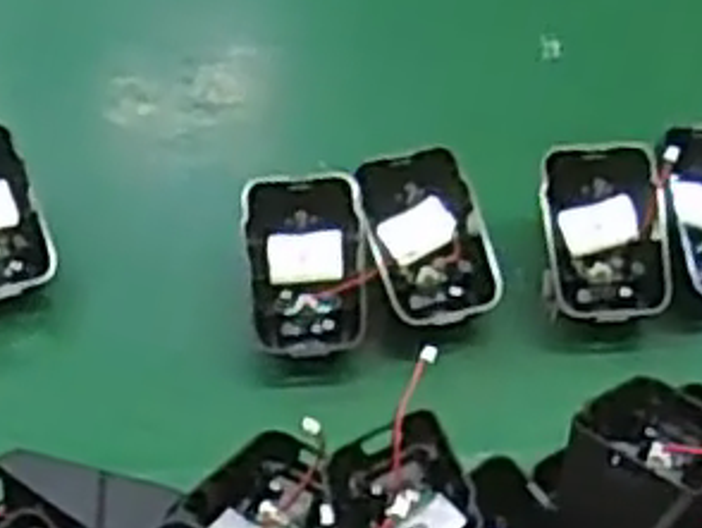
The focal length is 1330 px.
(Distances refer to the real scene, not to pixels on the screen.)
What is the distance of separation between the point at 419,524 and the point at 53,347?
189 mm

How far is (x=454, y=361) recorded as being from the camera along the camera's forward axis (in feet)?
1.70

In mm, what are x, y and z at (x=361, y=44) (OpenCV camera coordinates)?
(6, -125, 777)

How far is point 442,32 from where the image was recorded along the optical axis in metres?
0.78

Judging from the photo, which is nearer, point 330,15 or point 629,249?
point 629,249

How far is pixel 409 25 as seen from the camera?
77.4 centimetres

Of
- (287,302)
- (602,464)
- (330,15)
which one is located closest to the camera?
(602,464)

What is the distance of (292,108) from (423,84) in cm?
7.7

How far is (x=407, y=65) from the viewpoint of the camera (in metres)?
0.78

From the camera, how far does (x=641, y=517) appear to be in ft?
1.30

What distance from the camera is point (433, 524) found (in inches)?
16.04

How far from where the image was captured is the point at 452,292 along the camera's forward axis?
52.4cm

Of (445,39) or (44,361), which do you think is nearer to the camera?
(44,361)

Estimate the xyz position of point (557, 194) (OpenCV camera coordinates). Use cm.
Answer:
(8.0, -2.6, 52.7)

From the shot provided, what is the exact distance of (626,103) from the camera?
2.499 feet

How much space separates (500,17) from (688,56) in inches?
4.12

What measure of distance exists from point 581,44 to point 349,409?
1.106 ft

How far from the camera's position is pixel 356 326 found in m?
0.50

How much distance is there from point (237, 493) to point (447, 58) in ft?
1.30

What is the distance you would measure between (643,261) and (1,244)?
252 mm

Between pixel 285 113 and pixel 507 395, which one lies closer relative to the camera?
pixel 507 395

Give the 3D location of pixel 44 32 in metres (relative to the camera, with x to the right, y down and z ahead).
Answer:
(-0.169, -0.127, 0.740)

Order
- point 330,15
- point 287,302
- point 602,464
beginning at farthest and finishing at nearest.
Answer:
point 330,15
point 287,302
point 602,464
